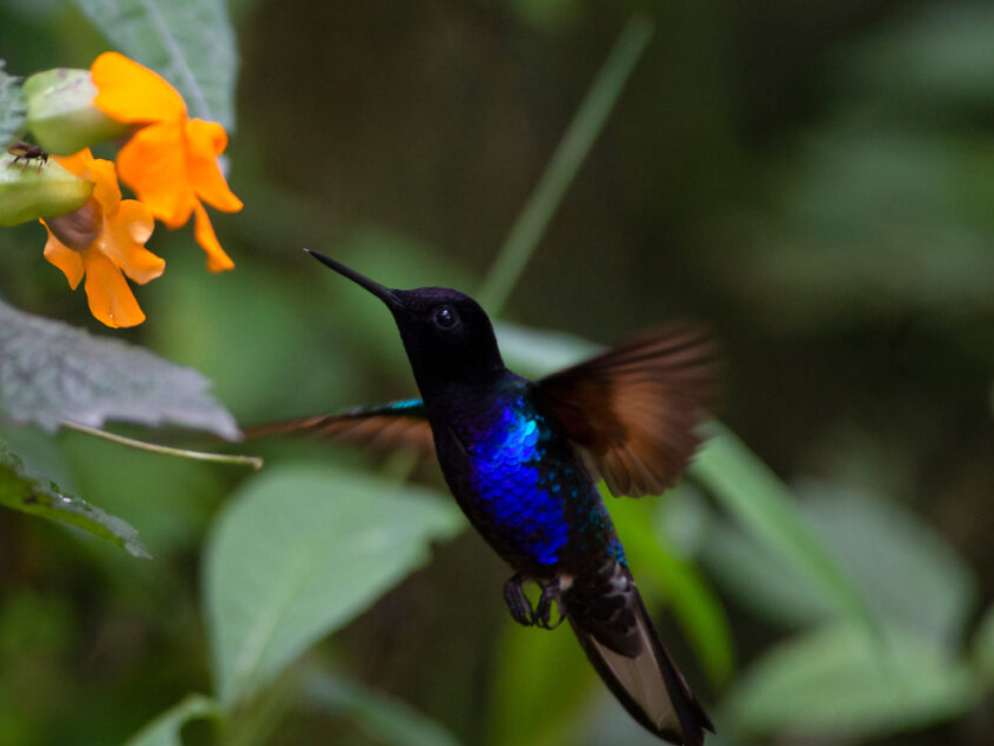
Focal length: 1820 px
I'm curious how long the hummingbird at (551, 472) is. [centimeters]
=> 12.7
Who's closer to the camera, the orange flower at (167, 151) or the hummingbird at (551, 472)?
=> orange flower
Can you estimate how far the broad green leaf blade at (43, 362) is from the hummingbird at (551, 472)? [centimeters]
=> 13.0
